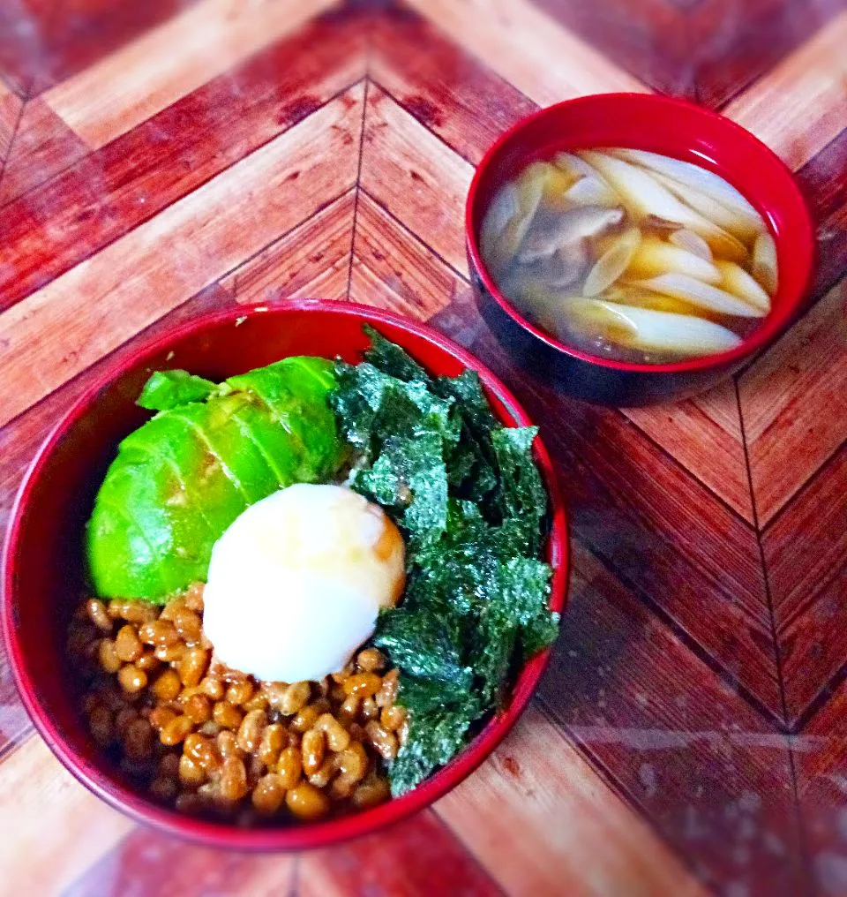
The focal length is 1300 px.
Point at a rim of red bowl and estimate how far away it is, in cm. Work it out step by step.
Pixel: (667, 367)
Opposite edges: (470, 189), (801, 297)
Apparent span = sqrt((801 - 470)^2 + (297 - 189)^2) = 348 px
Physical span: about 10.7 cm
Distance from the camera = focal length * physical span / apparent span = 1300 * 10.7 / 348 = 40.0 cm
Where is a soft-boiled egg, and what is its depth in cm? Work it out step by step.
Pixel: (300, 582)
Opposite edges: (218, 659), (379, 507)
Apparent span = sqrt((379 - 218)^2 + (659 - 507)^2) = 221 px
Physical span: about 6.3 cm
Distance from the camera = focal length * physical span / apparent span = 1300 * 6.3 / 221 = 37.1 cm
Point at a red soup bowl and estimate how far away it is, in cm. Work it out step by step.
Pixel: (672, 142)
Opposite edges: (495, 330), (769, 150)
Apparent span = sqrt((769 - 495)^2 + (330 - 150)^2) = 328 px
Physical span: about 10.8 cm
Distance from the camera = focal length * physical span / apparent span = 1300 * 10.8 / 328 = 42.8 cm
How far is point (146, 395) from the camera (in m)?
0.393
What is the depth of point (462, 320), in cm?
44.6
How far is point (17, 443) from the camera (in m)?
0.420
